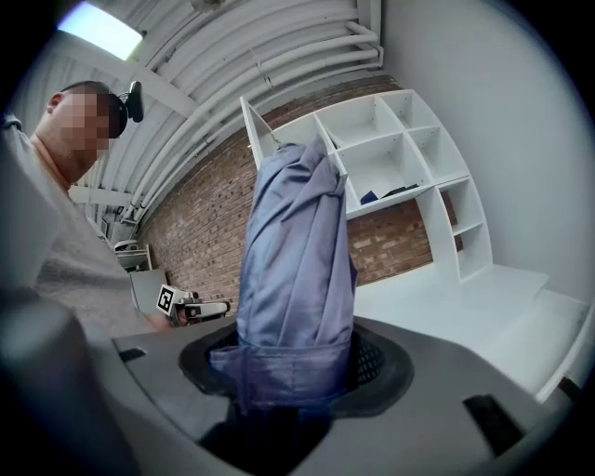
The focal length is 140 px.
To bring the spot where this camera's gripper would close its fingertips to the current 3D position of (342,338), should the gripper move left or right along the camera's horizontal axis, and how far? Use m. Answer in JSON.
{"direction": "right", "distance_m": 0.031}

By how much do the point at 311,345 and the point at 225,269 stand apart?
1345 mm

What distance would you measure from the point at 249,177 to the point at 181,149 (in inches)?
34.38

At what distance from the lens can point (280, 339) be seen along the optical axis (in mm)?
63

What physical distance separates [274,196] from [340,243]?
0.158ft

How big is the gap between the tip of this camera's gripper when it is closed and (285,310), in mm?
46

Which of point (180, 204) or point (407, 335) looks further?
point (180, 204)

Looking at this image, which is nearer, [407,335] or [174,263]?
[407,335]

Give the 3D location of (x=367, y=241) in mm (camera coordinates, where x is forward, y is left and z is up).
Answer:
(872, -452, 26)

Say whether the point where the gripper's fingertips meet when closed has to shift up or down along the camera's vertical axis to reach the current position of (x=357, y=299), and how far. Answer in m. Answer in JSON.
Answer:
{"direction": "down", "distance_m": 0.284}

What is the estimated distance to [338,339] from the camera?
0.216 feet

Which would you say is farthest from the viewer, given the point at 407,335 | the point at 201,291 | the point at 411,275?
the point at 201,291

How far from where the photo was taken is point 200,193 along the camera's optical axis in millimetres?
1288

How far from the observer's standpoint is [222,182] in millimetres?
1194

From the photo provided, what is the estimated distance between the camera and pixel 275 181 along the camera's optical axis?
84mm

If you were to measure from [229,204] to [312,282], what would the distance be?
4.364ft

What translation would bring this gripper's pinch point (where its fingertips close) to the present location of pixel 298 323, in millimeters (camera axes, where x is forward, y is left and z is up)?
(-41, -7, 14)

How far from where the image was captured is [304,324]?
0.065 m

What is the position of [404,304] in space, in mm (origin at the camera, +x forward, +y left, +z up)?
(668, -614, -344)

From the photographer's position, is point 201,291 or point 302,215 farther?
point 201,291

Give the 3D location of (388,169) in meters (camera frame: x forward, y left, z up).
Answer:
(0.746, -0.568, 0.482)

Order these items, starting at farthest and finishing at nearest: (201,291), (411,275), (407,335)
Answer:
(201,291) > (411,275) > (407,335)

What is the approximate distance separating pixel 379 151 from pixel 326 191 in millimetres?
907

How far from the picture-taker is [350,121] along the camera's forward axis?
726 mm

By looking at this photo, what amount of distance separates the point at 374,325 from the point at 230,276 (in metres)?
1.330

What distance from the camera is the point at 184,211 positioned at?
137.7 centimetres

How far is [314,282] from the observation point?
71mm
